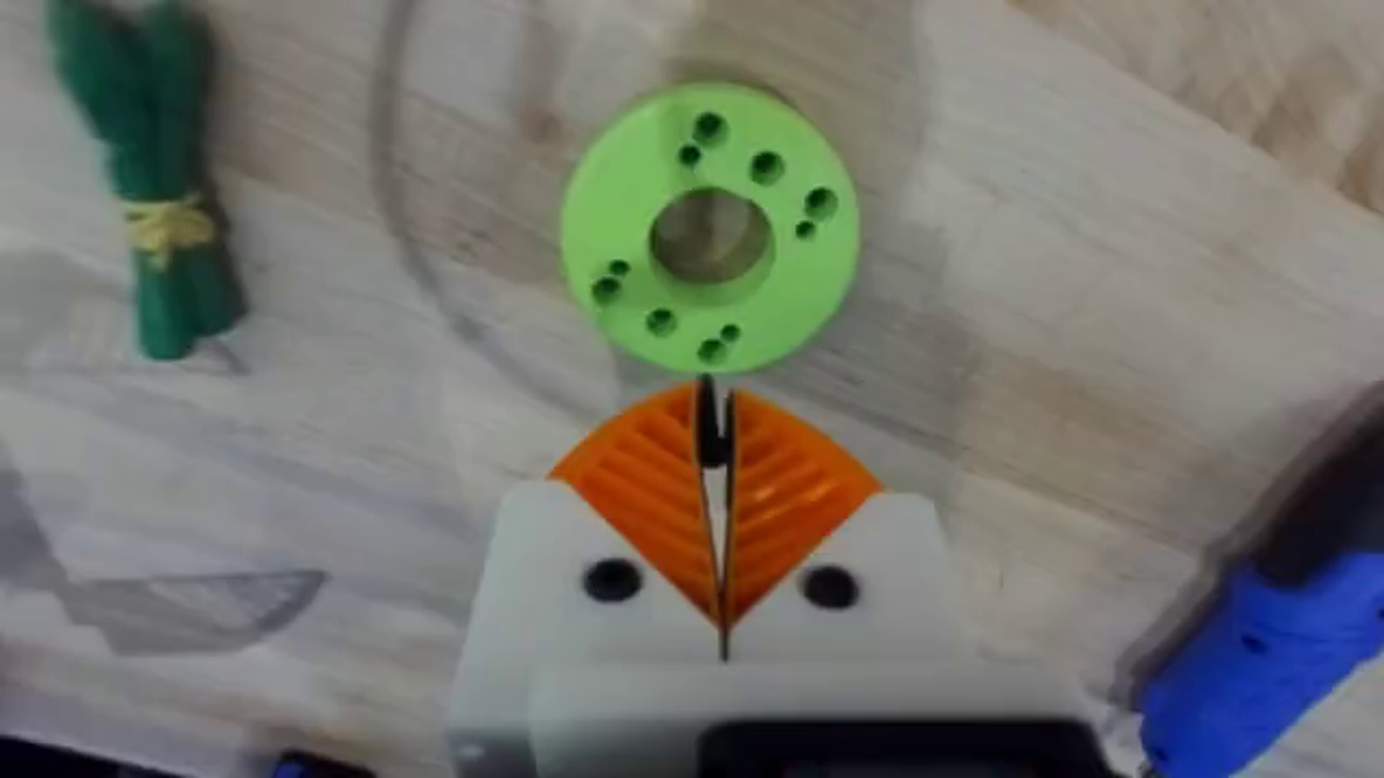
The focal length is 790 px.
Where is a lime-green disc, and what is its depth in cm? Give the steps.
Position in the image: (714, 137)
Edges: (563, 226), (857, 226)
Span in the image = 857 - 563 = 294 px
Physical span ≈ 8.6 cm
Distance = focal length * physical span / span in the image = 790 * 8.6 / 294 = 23.1 cm
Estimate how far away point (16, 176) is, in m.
0.236
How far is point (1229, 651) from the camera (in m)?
0.318
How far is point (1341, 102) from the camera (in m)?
0.239
